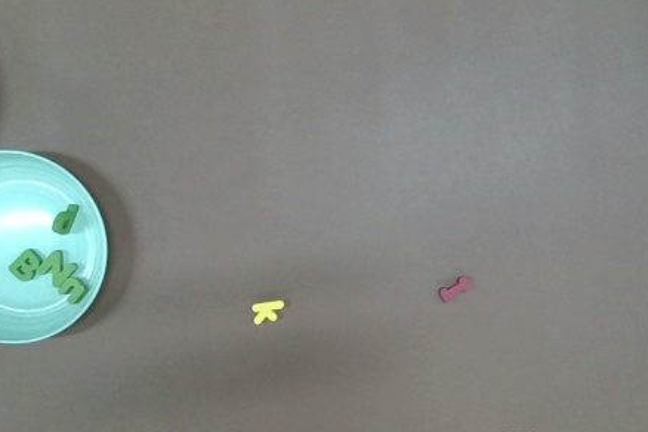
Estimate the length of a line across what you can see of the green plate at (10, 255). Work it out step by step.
Physical size: about 19.6 cm
Opposite edges: (10, 151), (10, 342)
Size in pixels = 342 - 151 = 191 px
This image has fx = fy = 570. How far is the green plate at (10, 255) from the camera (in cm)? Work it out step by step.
Depth = focal length * physical size / size in pixels = 570 * 19.6 / 191 = 58.5 cm
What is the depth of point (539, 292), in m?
0.61
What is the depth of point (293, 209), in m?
0.60
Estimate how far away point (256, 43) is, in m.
0.59
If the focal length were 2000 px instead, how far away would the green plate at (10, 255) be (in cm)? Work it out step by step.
Depth = focal length * physical size / size in pixels = 2000 * 19.6 / 191 = 205.2 cm
